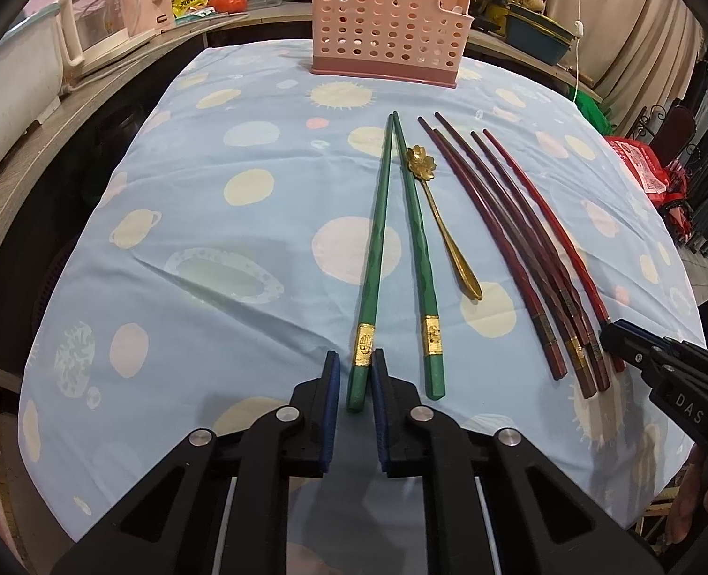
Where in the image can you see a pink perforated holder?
[386, 32]

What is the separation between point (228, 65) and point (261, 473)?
47.5 centimetres

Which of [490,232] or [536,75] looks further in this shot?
[536,75]

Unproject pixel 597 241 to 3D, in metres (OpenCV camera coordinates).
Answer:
(0.210, -0.039, 0.181)

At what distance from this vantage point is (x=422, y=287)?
5.79 inches

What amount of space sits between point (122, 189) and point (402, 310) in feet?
0.791

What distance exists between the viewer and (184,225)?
15.8 centimetres

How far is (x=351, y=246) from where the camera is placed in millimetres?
157

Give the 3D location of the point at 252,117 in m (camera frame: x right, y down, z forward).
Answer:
(-0.093, -0.156, 0.220)

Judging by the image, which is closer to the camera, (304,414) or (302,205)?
(304,414)

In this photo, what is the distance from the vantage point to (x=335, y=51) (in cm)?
25.5

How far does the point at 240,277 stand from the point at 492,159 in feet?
0.711

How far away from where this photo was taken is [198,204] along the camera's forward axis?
16.6 cm

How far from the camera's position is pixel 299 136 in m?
0.206

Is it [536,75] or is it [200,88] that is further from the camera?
[536,75]

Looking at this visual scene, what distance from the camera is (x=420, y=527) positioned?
9.2 cm

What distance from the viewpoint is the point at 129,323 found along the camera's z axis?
0.125 meters

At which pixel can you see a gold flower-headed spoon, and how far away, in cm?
(443, 224), 17.1 cm

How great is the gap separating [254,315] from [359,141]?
156mm
